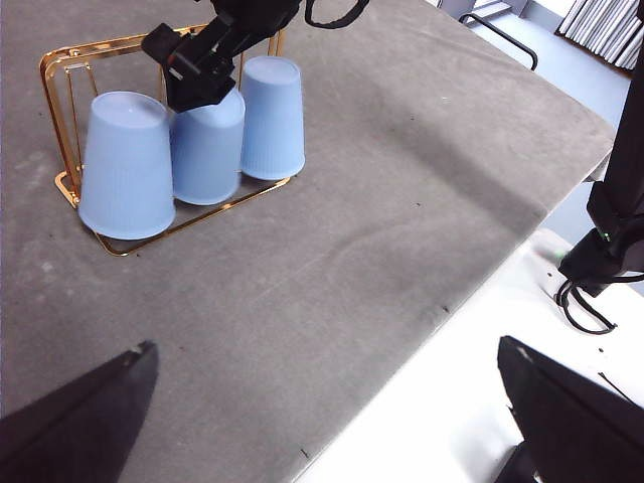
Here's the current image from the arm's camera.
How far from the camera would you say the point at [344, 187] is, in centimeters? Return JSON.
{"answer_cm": 59.5}
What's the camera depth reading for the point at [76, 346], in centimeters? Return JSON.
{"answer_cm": 39.3}
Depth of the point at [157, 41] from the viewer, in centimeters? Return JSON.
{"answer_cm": 34.8}
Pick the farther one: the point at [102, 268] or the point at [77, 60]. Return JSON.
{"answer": "point at [102, 268]"}
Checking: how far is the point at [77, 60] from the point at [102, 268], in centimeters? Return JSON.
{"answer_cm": 18.8}
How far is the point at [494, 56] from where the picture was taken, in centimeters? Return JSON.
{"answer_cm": 93.9}
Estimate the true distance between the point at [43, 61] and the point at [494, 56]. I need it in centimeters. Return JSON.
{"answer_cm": 84.6}
